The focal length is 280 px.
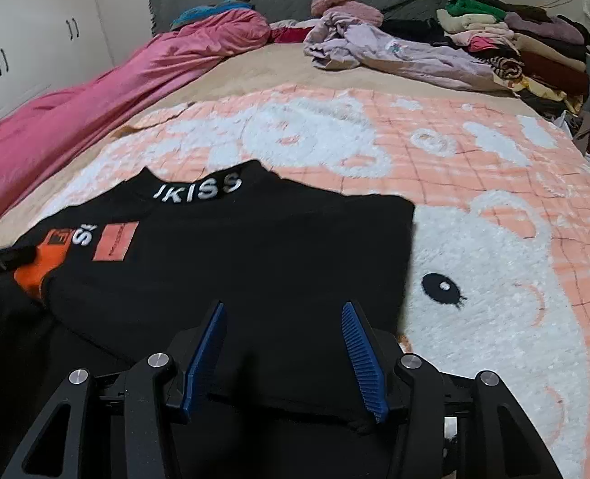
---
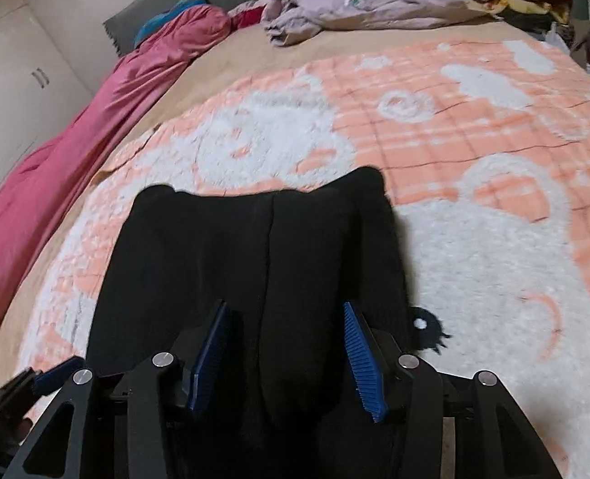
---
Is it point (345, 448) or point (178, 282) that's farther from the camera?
point (178, 282)
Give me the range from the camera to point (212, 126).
386mm
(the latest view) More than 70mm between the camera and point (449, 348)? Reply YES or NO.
YES
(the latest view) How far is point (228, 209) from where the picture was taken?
176mm
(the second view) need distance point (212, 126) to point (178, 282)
309mm
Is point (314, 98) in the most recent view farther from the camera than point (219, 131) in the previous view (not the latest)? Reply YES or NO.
NO
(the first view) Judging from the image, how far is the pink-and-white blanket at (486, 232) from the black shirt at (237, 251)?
213mm
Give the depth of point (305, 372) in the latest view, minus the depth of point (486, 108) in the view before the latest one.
-317mm
